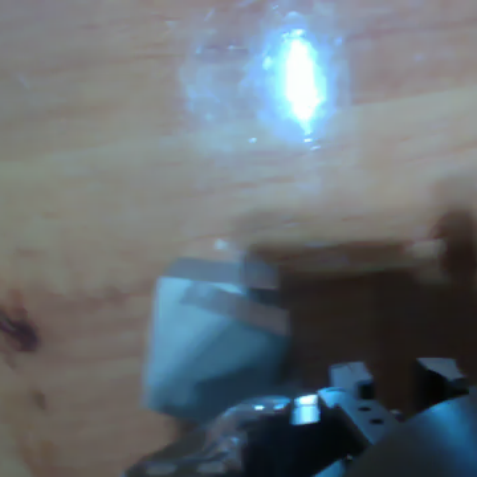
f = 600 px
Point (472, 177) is 0.0 cm above the tabletop.
